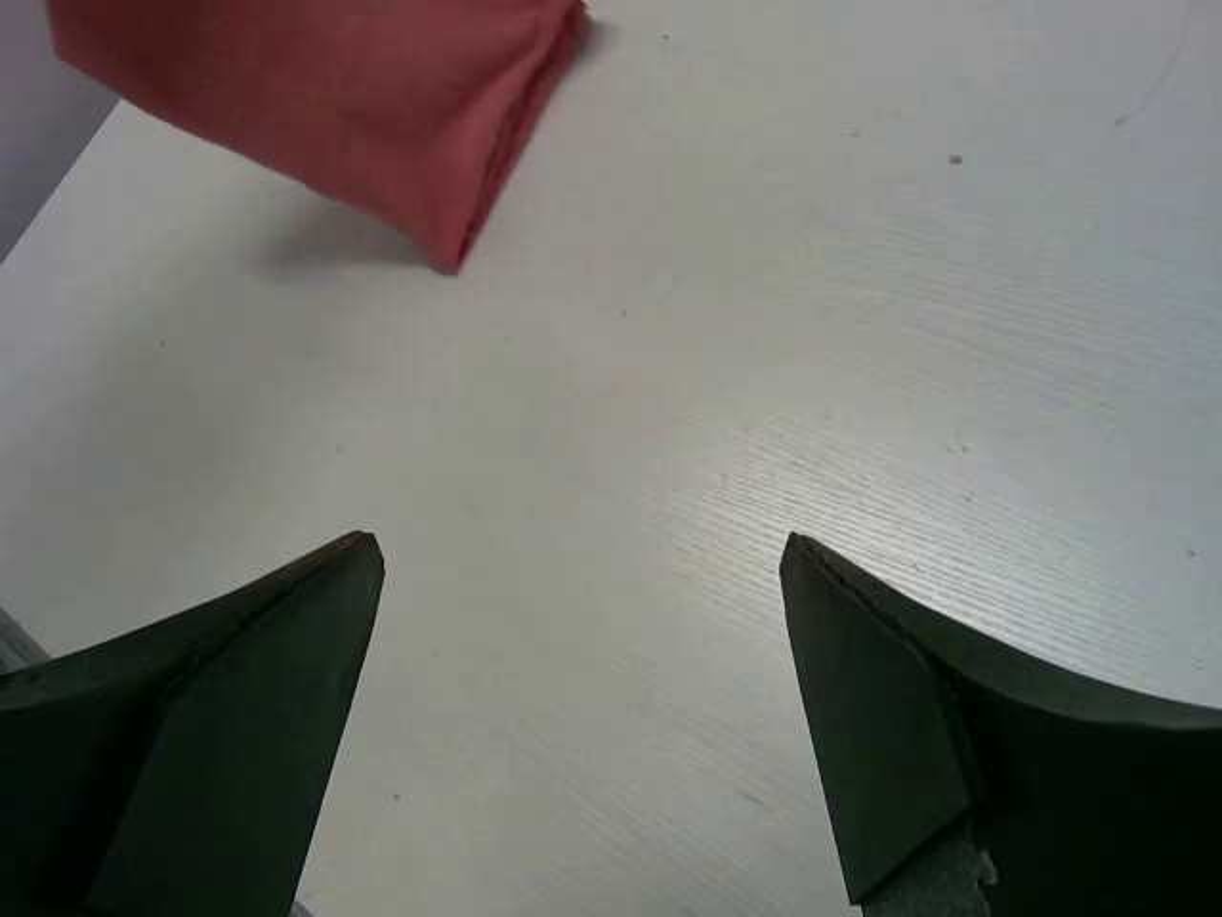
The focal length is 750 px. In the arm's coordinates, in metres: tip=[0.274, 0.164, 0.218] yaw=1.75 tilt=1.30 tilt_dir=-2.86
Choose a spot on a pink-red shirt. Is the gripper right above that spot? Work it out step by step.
Pink-red shirt: pixel (346, 88)
Spot straight below the gripper: (750, 677)
Error right in the image: about -0.187 m
Error up in the image: about 0.309 m
Image right, in the arm's axes = (cos(yaw), sin(yaw)) = (cos(1.75), sin(1.75)) = (-0.178, 0.984)
Image up, in the arm's axes = (-sin(yaw), cos(yaw)) = (-0.984, -0.178)
Move = error right * image right + error up * image up = -0.187 * (-0.178, 0.984) + 0.309 * (-0.984, -0.178) = (-0.271, -0.239) m
New position = tip + move = (0.274, 0.164) + (-0.271, -0.239) = (0.003, -0.075) m
Length of the move = sqrt((-0.271)^2 + (-0.239)^2) = 0.361 m
Lined up (within 0.02 m)? 0.361 >= 0.02, so no
